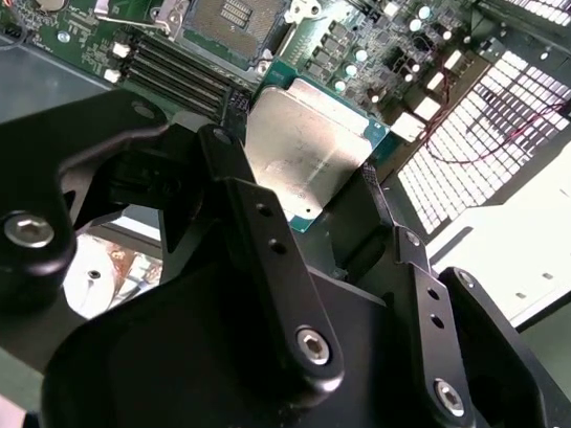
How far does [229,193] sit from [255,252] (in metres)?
0.019

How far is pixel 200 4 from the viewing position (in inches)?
11.10

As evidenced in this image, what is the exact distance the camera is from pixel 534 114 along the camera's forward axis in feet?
0.756

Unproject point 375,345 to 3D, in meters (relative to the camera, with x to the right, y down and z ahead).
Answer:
(0.019, 0.028, 0.087)

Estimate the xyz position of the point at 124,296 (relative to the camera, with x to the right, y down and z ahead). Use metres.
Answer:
(-0.190, 0.097, 0.478)

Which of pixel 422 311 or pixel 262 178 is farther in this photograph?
pixel 262 178

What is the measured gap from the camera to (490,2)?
28.4cm

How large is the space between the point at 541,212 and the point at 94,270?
0.474 m

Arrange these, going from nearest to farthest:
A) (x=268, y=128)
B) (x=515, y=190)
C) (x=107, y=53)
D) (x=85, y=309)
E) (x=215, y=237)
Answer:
(x=215, y=237) < (x=268, y=128) < (x=515, y=190) < (x=107, y=53) < (x=85, y=309)

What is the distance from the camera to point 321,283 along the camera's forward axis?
0.094 metres

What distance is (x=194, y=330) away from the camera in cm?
6.8

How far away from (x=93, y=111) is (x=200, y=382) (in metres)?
0.067

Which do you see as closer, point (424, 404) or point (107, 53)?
point (424, 404)

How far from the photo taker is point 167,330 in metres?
0.065

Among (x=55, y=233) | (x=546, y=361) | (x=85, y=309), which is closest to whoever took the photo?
(x=55, y=233)

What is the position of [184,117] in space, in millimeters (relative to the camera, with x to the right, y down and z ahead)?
(-30, -29, 123)

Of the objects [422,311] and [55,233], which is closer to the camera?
[55,233]

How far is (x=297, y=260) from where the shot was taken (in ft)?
0.275

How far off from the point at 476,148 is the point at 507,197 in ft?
0.189

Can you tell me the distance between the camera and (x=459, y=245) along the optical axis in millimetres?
254

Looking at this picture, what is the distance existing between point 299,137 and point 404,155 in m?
0.210

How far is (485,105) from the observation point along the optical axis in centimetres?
27.6

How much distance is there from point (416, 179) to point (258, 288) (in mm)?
260
